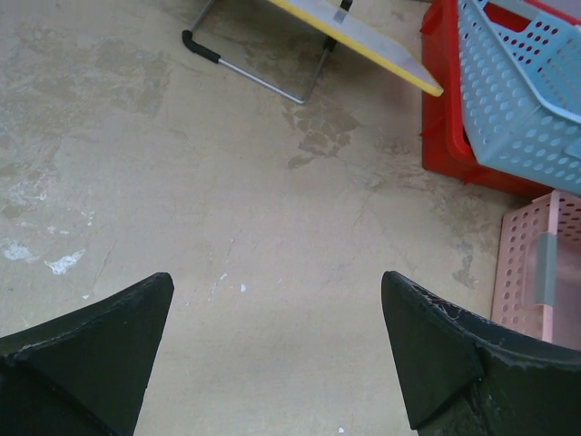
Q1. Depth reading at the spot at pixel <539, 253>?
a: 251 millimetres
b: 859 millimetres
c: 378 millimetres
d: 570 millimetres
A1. c

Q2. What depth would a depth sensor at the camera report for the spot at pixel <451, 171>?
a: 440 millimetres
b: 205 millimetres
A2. a

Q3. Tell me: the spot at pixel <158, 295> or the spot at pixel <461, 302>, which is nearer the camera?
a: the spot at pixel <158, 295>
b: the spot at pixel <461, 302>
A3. a

